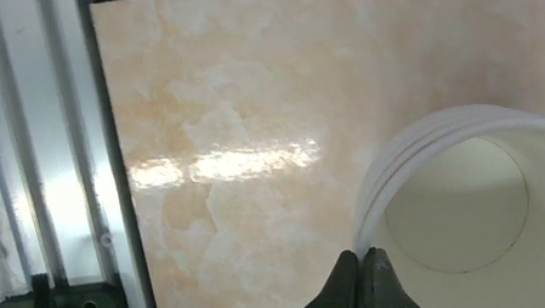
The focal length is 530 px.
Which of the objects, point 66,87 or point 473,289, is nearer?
point 473,289

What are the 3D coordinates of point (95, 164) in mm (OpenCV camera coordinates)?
(-92, 6, 299)

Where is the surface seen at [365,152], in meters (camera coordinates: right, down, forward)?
(0.050, -0.001, 0.275)

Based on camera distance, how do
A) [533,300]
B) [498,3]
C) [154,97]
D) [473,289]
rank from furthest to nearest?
1. [154,97]
2. [498,3]
3. [473,289]
4. [533,300]

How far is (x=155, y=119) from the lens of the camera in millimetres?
291

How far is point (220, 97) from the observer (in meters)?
0.284

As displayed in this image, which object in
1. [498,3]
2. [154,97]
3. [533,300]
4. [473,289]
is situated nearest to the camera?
[533,300]

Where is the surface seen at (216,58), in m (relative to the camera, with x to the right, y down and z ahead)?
(-0.027, -0.048, 0.281)

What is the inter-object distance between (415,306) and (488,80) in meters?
0.196

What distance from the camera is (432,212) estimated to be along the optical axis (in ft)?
0.728

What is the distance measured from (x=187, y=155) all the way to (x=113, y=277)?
84 millimetres

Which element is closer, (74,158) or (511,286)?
(511,286)

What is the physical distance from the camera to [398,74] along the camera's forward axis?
0.267 meters

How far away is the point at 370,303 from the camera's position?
9.9 centimetres

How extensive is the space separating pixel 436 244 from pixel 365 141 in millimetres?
75

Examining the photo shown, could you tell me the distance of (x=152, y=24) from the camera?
0.932ft

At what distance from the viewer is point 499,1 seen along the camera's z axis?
0.253 m

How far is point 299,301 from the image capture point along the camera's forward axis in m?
0.294

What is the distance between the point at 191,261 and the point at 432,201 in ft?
0.473

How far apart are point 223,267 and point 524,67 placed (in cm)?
19.4

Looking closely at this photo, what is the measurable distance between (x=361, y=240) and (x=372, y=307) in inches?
1.70

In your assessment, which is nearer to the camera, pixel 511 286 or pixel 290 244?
pixel 511 286

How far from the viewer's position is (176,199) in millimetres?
296
